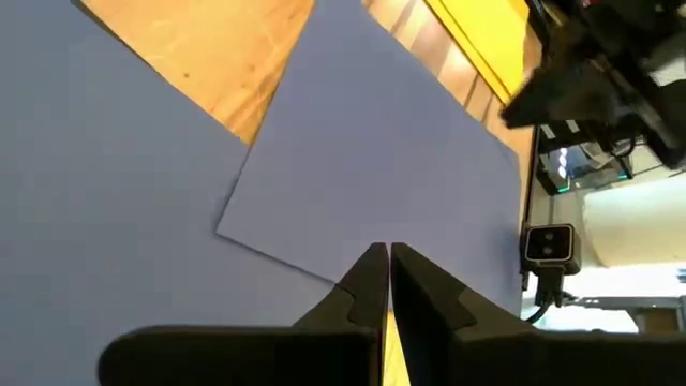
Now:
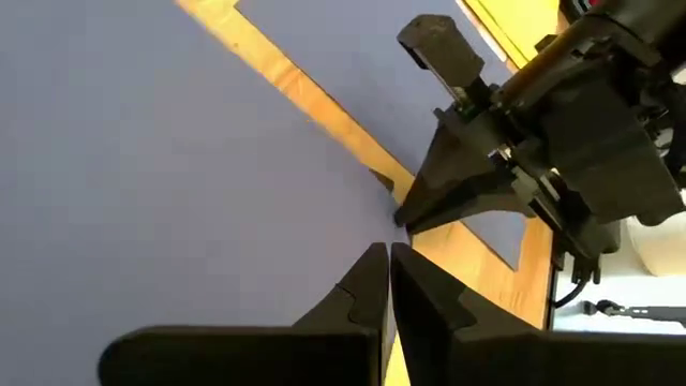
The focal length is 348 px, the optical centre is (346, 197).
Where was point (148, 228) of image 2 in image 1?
[82, 300]
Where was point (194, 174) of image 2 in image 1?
[138, 229]
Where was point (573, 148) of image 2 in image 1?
moved
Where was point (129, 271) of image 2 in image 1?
[56, 354]
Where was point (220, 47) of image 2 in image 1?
[170, 80]
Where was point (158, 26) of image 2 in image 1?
[94, 58]
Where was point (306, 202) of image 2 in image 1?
[267, 248]
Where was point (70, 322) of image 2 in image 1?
out of view
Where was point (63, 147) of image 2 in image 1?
out of view
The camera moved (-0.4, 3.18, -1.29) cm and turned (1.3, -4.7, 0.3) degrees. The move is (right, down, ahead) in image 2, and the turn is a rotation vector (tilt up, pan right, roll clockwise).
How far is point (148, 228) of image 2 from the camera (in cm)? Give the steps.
In image 1: (82, 300)
Lens distortion: small
With the camera's turn undone = (82, 300) rotated by (-1.3, 4.7, -0.3) degrees = (123, 304)
Disparity in y = 304 - 228 = 76 px
Pixels from centre = 304 - 197 = 107 px
Depth = (focal length · move down - pixels from centre · move ahead) / disparity = (348 · 3.18 - 107 · (-1.29)) / 76 = (1106.64 - (-138.03)) / 76 = 1244.67 / 76 = 16.4 cm
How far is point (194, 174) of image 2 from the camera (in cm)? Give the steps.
In image 1: (138, 229)
Lens distortion: small
With the camera's turn undone = (138, 229) rotated by (-1.3, 4.7, -0.3) degrees = (175, 236)
Disparity in y = 236 - 174 = 62 px
Pixels from centre = 236 - 197 = 39 px
Depth = (focal length · move down - pixels from centre · move ahead) / disparity = (348 · 3.18 - 39 · (-1.29)) / 62 = (1106.64 - (-50.31)) / 62 = 1156.95 / 62 = 18.7 cm
